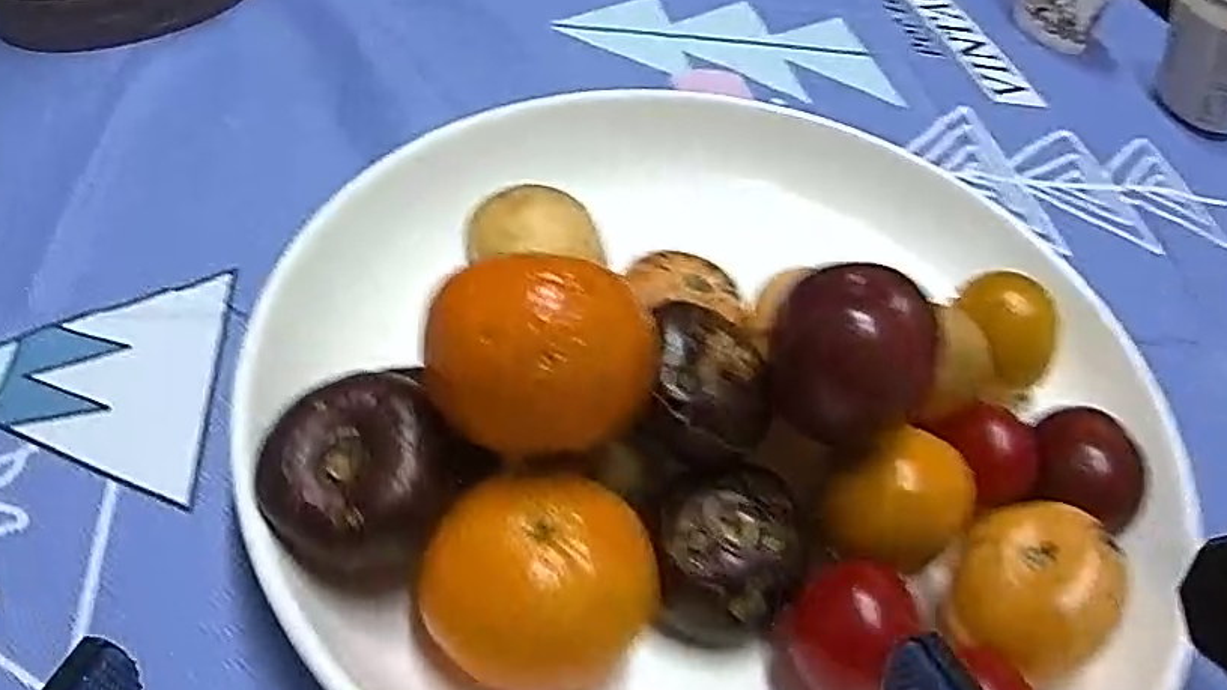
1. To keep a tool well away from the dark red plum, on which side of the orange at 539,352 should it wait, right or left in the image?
left
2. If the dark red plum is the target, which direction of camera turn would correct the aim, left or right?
right
